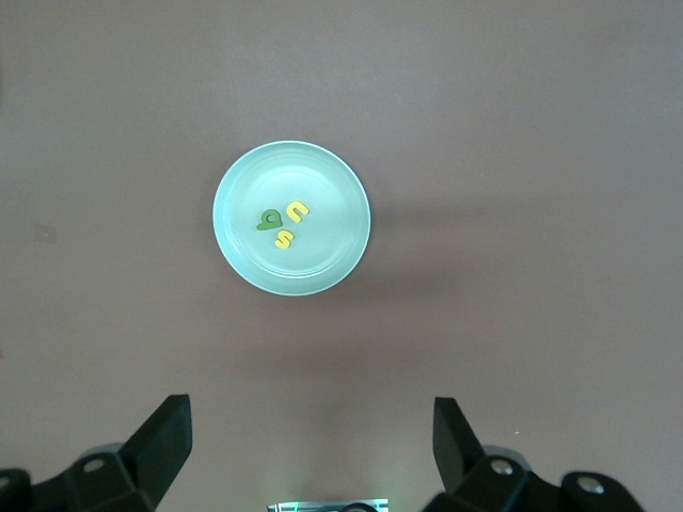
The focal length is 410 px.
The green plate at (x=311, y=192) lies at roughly 20.7 in from the camera.
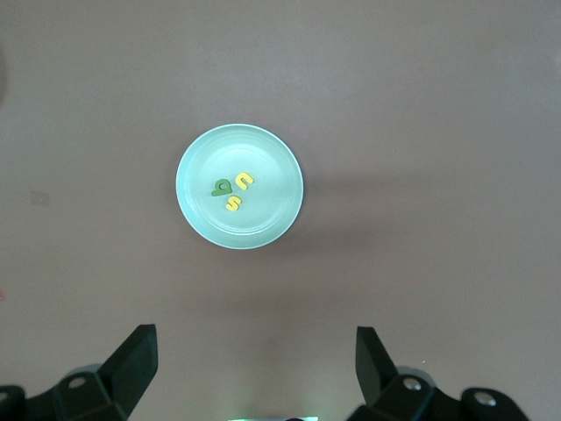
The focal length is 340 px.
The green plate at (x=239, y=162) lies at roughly 21.0 in from the camera.
